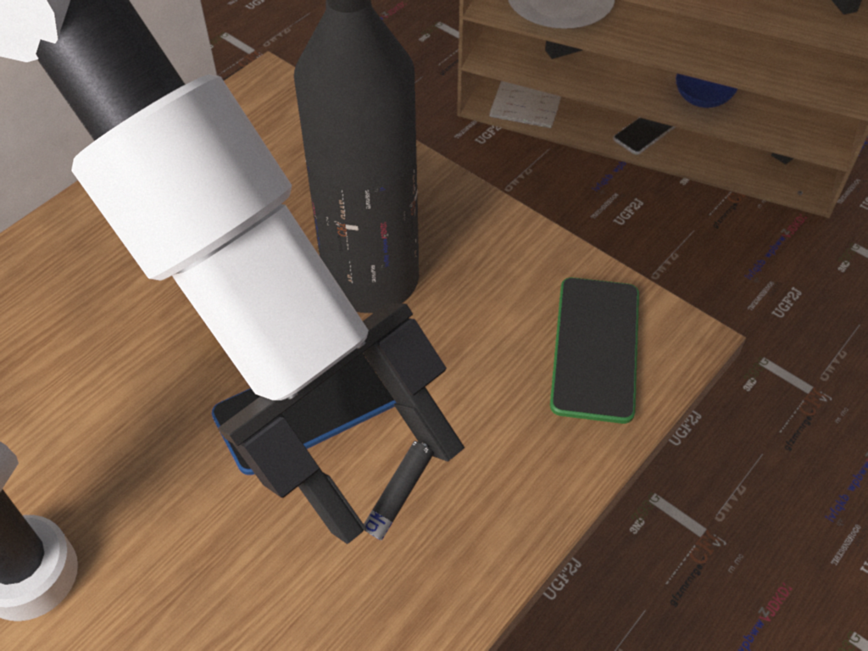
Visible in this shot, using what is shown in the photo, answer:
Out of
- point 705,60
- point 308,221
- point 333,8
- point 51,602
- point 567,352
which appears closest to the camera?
point 333,8

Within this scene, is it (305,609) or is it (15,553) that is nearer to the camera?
(15,553)

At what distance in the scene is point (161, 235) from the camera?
371 millimetres

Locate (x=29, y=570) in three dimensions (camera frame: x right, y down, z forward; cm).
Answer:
(-28.4, 17.2, 70.8)

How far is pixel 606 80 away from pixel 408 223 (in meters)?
1.448

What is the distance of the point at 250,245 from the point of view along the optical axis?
0.383 m

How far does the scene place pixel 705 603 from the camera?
1614 mm

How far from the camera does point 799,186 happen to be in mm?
2147

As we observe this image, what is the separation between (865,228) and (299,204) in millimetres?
1513

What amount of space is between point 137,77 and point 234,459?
47.6cm

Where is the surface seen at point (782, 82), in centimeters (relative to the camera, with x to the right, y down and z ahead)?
(67.3, -46.9, 194.7)

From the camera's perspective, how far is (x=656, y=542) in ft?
5.499

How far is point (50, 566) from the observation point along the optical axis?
718 mm

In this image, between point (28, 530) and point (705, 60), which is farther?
point (705, 60)

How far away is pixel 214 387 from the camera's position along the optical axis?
2.784 ft

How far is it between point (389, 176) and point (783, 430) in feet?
4.142

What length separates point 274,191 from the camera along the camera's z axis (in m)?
0.384
